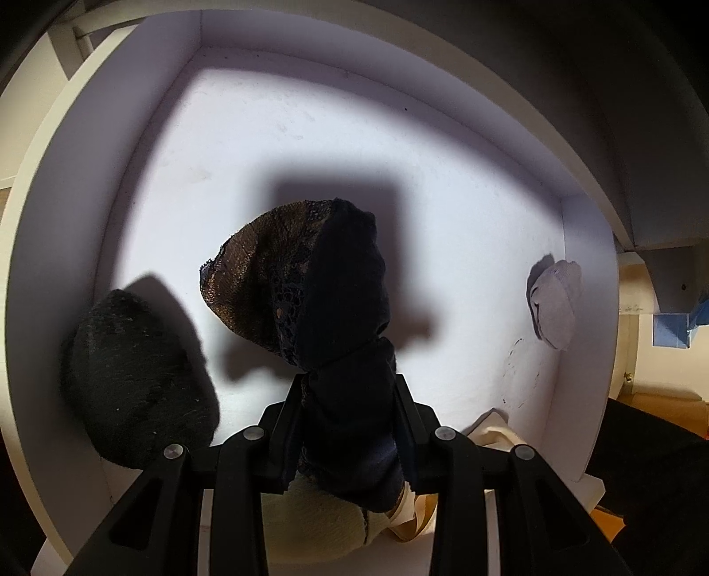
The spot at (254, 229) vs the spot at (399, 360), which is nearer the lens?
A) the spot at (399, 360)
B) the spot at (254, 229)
B)
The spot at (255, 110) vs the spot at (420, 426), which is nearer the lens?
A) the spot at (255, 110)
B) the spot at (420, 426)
B)
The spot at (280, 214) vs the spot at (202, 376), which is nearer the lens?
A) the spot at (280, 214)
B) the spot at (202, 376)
A)
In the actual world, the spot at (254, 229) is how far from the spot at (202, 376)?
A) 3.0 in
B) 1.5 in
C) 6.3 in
A)
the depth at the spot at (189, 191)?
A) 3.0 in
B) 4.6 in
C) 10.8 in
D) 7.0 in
B)
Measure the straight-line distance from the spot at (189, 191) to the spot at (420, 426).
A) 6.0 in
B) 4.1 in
A)
